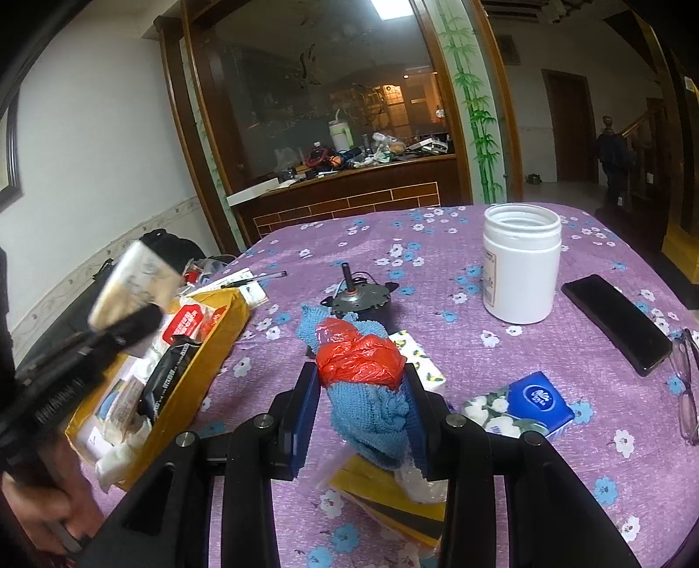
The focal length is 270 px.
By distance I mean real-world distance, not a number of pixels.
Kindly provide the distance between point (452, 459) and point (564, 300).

That's roughly 0.287 m.

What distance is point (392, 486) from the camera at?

Close to 0.133 m.

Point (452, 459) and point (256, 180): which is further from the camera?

Probably point (256, 180).

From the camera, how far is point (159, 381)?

Approximately 0.237 m.

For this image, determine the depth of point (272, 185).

The camera is 1.330 m from point (272, 185).

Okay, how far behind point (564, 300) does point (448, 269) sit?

0.122 m farther.

